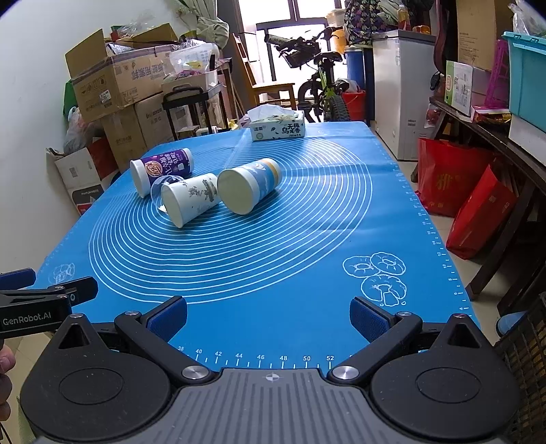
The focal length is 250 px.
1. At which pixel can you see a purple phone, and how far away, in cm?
I can't find the purple phone in this picture.
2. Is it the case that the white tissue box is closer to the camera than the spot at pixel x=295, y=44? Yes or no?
Yes.
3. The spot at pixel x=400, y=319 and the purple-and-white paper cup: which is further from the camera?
The purple-and-white paper cup.
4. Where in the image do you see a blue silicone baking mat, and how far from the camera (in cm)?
x=273, y=260, 29.3 cm
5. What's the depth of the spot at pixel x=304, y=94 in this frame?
Maybe 164.2 cm.
